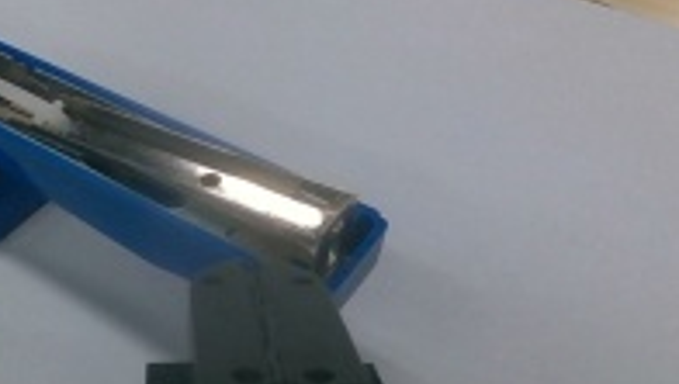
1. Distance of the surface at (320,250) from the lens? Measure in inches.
4.8 in.
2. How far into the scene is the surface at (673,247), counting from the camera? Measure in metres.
0.199 m.
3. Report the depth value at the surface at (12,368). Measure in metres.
0.143 m.
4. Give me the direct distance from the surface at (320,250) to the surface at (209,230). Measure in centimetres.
2.4 cm.
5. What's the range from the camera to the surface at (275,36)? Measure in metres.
0.245 m.
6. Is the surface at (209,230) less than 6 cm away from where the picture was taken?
Nope.
